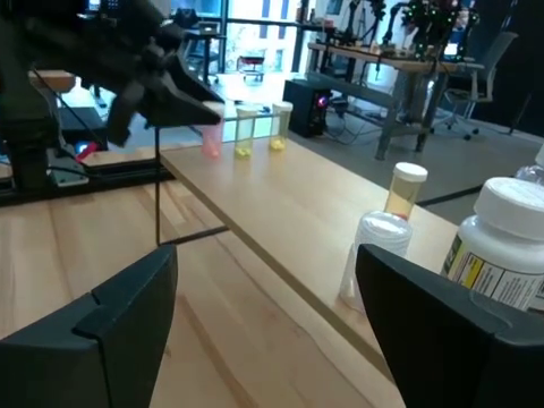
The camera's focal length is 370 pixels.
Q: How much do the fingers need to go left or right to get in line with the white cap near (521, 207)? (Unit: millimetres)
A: right 132mm
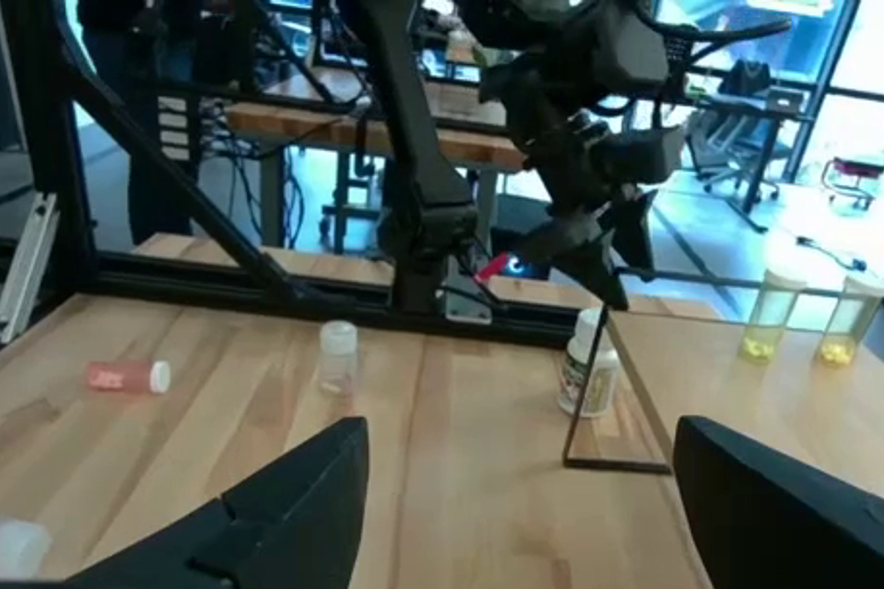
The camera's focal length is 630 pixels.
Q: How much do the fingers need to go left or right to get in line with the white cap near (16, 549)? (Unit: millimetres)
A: left 276mm
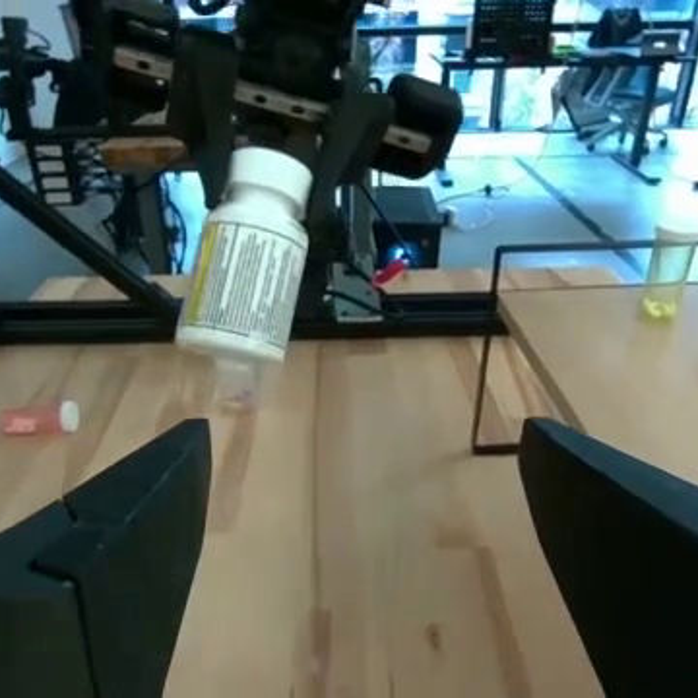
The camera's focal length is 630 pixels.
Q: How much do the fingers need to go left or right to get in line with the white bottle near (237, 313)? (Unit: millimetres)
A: left 47mm
